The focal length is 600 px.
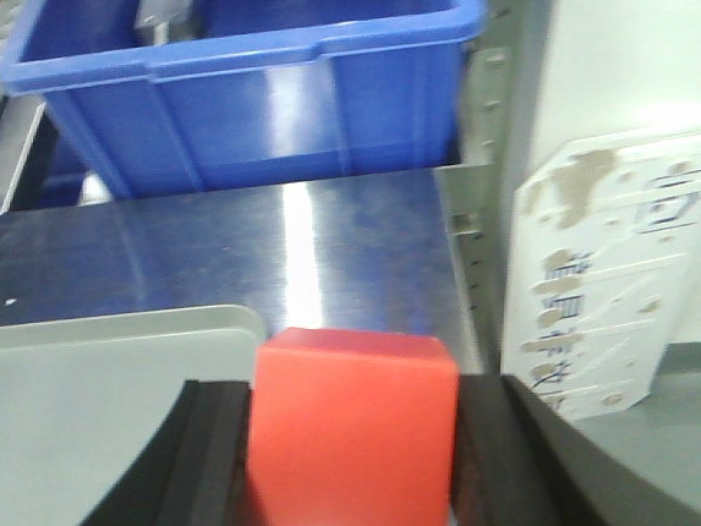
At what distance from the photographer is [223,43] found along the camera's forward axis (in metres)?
0.429

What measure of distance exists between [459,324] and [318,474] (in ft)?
1.054

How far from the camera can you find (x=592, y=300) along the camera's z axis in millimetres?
943

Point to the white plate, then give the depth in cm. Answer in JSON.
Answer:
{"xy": [600, 286], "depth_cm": 92.3}

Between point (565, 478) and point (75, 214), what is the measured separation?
523 mm

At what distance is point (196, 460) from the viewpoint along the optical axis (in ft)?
0.295

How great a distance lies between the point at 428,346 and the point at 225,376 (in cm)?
30.6

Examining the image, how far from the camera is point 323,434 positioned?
9.7cm

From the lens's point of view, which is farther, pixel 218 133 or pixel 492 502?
pixel 218 133

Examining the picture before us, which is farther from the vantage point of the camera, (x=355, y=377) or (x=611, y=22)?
(x=611, y=22)

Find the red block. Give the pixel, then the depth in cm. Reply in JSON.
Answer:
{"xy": [356, 411], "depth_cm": 9.7}

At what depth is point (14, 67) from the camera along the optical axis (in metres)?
0.438

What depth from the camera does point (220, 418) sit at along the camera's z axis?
3.91 inches

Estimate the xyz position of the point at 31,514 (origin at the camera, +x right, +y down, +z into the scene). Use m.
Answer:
(-0.181, 0.143, 0.351)

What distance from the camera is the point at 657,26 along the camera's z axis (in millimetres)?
664

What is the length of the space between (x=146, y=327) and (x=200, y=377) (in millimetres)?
56

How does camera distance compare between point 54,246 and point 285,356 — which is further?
point 54,246

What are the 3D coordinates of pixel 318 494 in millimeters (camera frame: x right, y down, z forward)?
(-5, 37, 97)

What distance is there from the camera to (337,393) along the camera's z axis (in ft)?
0.318
